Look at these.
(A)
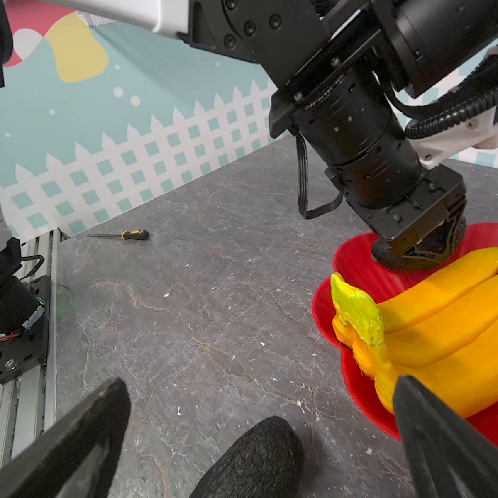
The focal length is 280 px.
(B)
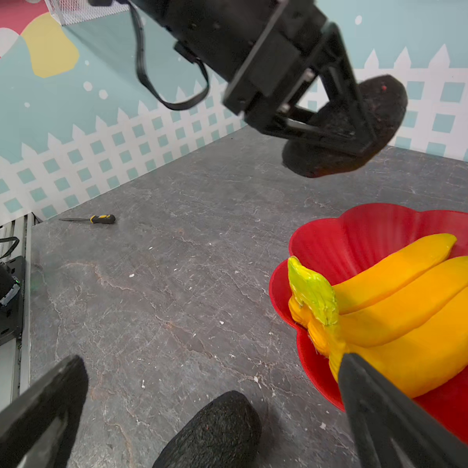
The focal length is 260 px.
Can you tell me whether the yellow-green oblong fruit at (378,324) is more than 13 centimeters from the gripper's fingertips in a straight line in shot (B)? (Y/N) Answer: Y.
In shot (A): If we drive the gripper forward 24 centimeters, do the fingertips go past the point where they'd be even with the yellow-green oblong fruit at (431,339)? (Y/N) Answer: Y.
